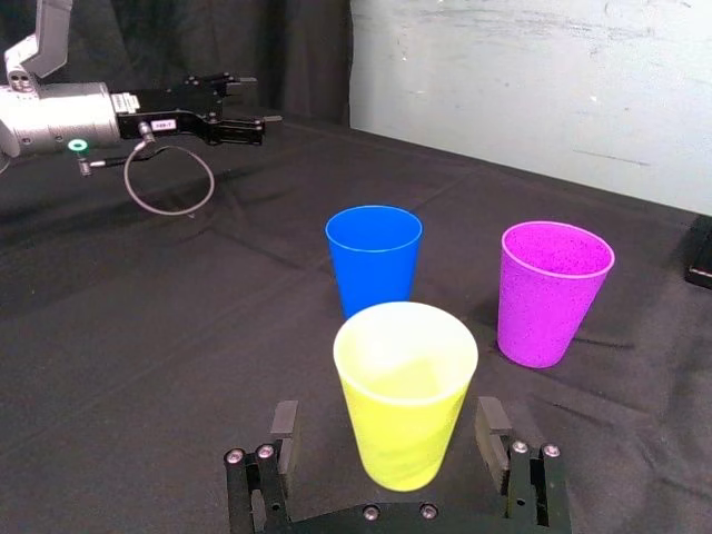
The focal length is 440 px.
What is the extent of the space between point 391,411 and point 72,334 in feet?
0.928

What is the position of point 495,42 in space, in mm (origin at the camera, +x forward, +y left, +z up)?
(790, -245, 420)

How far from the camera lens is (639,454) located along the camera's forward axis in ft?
0.778

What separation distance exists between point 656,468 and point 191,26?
3.057 feet

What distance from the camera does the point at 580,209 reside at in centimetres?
47.7

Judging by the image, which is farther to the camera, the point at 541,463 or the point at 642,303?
the point at 642,303

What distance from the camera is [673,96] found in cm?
64.2

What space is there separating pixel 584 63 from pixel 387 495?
74.8cm

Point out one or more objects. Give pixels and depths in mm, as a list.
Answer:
- blue cup [372,255]: 265 mm
- yellow-green cup [404,389]: 237 mm

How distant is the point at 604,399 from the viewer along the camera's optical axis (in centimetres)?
26.8

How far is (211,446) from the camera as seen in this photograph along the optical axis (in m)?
0.249

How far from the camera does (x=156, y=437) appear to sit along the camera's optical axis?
25.5 cm

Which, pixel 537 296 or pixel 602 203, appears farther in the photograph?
pixel 602 203

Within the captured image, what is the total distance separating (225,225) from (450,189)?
0.267 m

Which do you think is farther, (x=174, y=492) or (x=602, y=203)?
(x=602, y=203)

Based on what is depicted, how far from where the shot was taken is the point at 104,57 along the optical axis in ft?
2.423

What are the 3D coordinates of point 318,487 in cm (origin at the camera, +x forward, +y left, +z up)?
(22.7, 2.2, -11.2)

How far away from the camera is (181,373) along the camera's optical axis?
29.7cm
